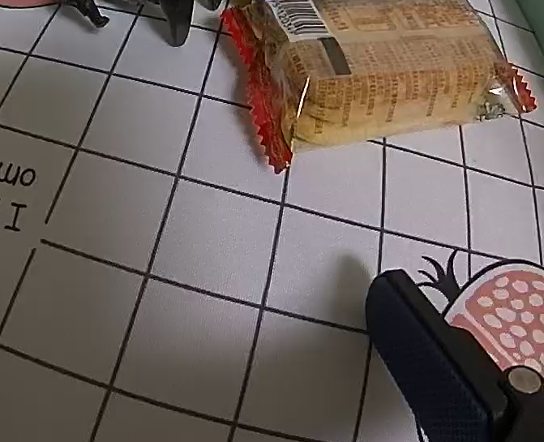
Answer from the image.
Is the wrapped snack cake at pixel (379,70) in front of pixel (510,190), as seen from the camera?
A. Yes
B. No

A. Yes

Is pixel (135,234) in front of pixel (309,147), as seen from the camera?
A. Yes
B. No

A. Yes

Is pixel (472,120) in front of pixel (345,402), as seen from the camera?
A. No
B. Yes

A. No

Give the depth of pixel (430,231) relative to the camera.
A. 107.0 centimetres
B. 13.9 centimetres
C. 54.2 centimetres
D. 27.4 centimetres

B. 13.9 centimetres

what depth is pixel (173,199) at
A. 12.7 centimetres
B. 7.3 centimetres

A. 12.7 centimetres

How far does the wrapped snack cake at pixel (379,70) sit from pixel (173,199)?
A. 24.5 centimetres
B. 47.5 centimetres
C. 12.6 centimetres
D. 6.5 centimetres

D. 6.5 centimetres

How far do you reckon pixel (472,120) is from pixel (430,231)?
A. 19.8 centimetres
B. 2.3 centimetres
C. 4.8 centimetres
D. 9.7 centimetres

C. 4.8 centimetres

